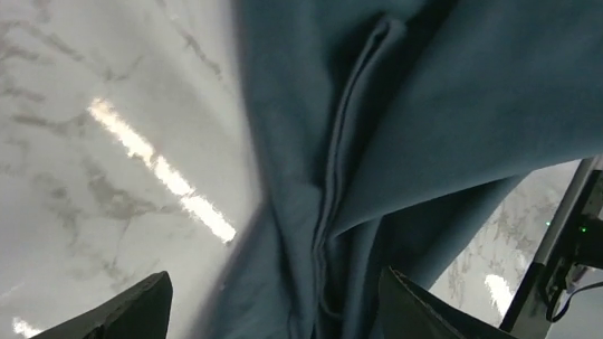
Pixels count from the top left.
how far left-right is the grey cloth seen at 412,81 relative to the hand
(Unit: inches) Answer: right: 2.8
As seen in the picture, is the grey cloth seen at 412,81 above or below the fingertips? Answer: above
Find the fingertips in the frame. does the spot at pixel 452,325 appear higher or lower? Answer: lower
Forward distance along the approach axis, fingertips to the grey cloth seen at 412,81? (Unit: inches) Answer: 4.7
